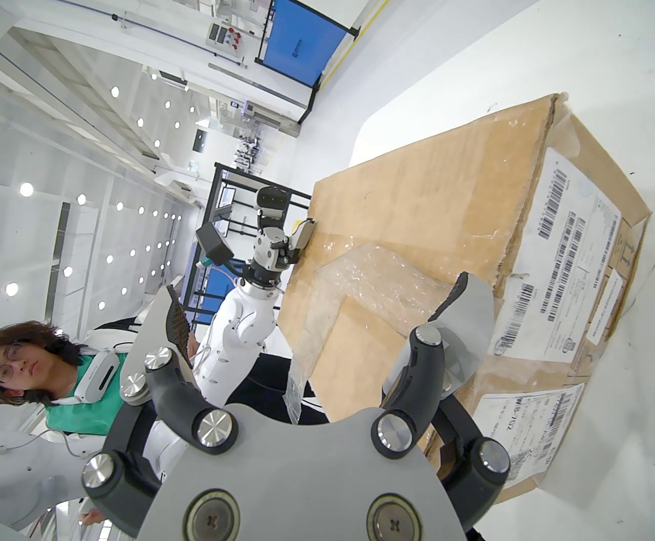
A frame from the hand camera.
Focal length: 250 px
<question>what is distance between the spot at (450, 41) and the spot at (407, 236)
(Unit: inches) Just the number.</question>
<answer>76.7</answer>
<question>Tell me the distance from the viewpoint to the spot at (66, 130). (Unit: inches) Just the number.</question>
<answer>119.8</answer>
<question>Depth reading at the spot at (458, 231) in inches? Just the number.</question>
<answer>5.4</answer>
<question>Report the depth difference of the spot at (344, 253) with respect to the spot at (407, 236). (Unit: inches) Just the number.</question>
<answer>2.5</answer>
